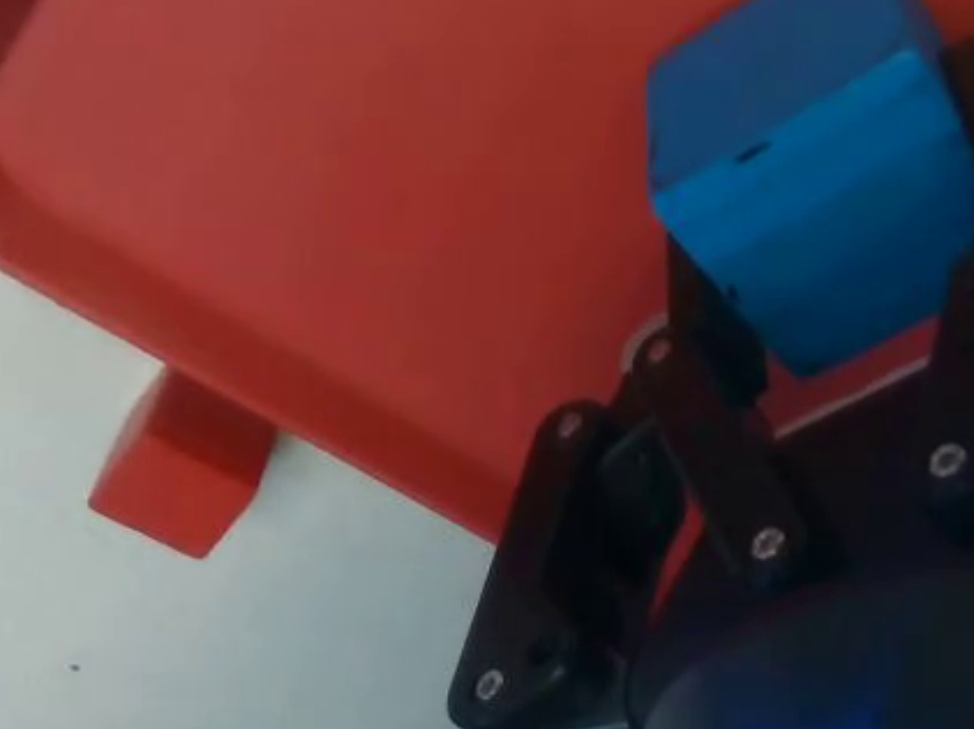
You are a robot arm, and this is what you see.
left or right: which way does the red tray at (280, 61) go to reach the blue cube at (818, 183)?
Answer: right
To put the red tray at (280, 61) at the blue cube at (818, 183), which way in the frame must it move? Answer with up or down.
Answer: down
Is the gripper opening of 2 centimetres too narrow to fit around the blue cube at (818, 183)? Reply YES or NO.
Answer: YES
